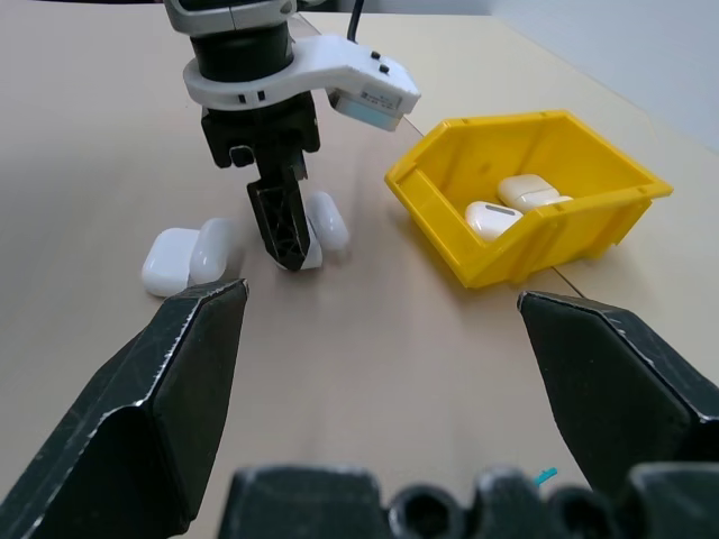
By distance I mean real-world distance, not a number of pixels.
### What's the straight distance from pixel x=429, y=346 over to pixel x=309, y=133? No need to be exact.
Roughly 0.14 m.

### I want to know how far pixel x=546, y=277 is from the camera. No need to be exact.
Roughly 0.32 m.

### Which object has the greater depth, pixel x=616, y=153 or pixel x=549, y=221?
Pixel x=616, y=153.

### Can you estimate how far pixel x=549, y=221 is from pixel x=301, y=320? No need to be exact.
Roughly 0.16 m.

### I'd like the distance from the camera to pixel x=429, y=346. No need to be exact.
Roughly 0.26 m.

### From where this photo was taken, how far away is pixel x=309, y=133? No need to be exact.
Roughly 0.24 m.

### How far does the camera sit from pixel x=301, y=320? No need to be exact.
Roughly 0.26 m.

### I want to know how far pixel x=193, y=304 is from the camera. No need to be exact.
Roughly 0.07 m.

